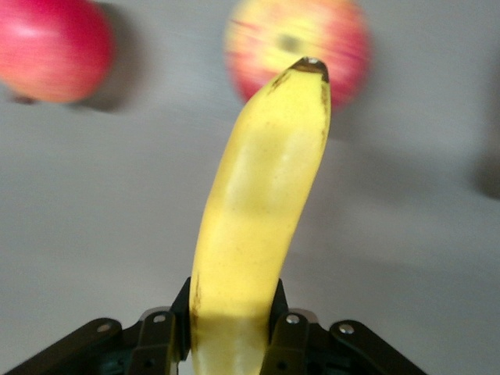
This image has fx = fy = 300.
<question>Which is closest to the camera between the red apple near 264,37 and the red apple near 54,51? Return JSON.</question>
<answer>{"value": "red apple near 264,37"}</answer>
